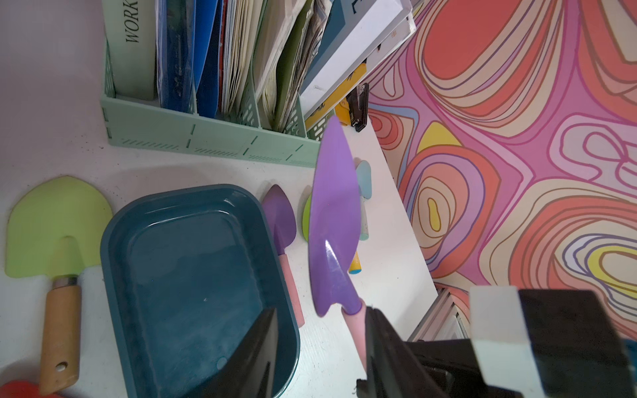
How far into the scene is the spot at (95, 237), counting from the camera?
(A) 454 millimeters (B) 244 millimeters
(B) 244 millimeters
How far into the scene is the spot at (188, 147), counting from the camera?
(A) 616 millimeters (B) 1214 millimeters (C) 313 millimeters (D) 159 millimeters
(C) 313 millimeters
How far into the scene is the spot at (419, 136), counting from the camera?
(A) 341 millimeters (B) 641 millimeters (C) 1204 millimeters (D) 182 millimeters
(B) 641 millimeters
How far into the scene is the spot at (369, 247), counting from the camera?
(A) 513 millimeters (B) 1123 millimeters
(A) 513 millimeters
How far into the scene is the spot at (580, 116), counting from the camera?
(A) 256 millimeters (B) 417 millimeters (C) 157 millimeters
(B) 417 millimeters
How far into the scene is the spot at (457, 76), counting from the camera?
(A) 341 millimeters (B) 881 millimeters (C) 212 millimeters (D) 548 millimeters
(D) 548 millimeters
